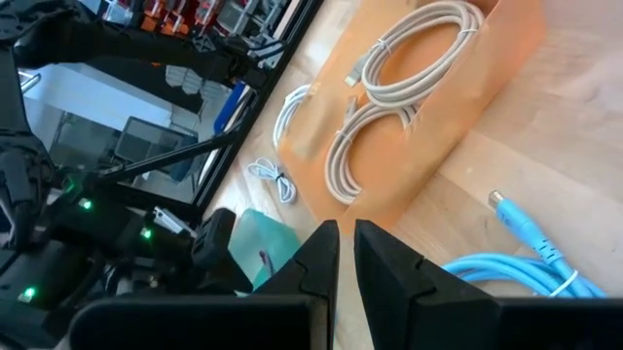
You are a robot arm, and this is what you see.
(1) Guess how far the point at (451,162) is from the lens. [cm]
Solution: 28.0 centimeters
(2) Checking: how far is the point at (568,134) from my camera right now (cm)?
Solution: 21.6 centimeters
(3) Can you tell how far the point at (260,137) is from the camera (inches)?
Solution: 25.4 inches
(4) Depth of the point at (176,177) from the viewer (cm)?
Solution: 342.2 centimeters
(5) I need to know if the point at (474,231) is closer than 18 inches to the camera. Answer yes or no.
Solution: yes
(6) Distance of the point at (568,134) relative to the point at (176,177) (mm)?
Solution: 3610 millimeters
